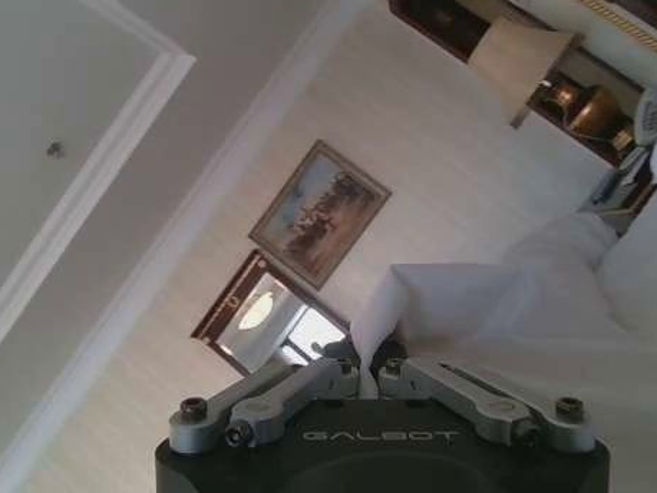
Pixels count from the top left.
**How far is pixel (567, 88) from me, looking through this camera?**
Approx. 2.152 m.

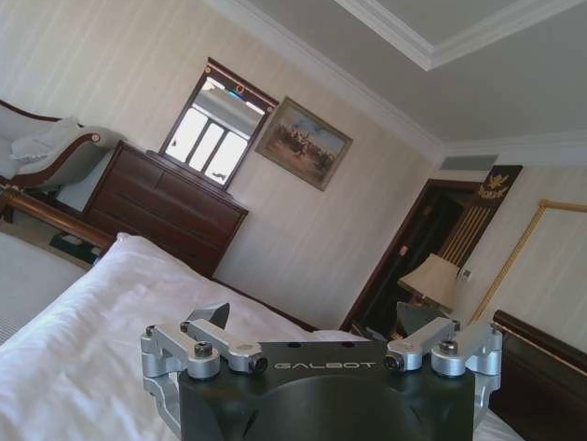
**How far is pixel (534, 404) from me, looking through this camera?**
Approx. 1.847 m.

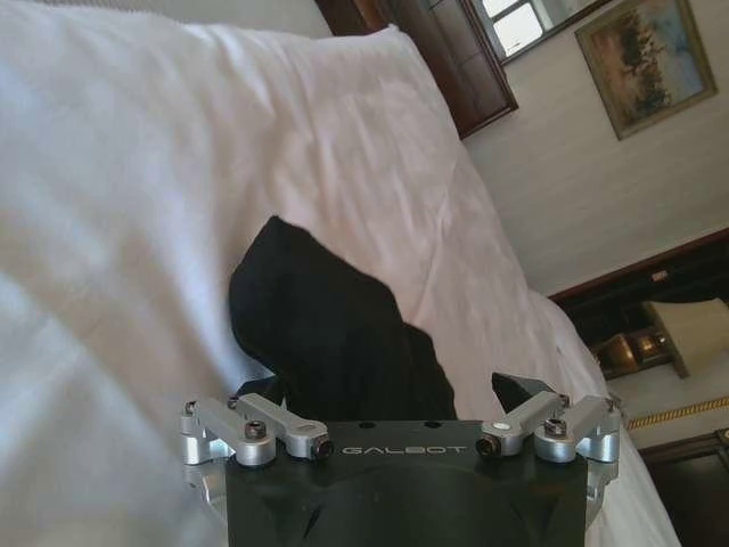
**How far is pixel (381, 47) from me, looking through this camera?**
Approx. 0.977 m.

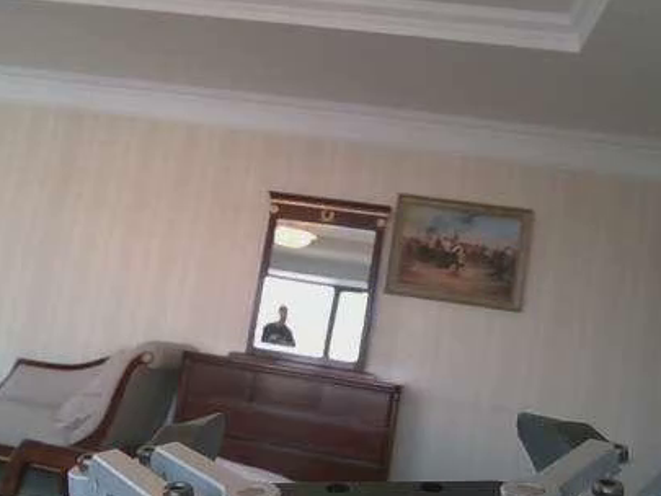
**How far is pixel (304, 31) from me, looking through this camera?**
Approx. 3.111 m.

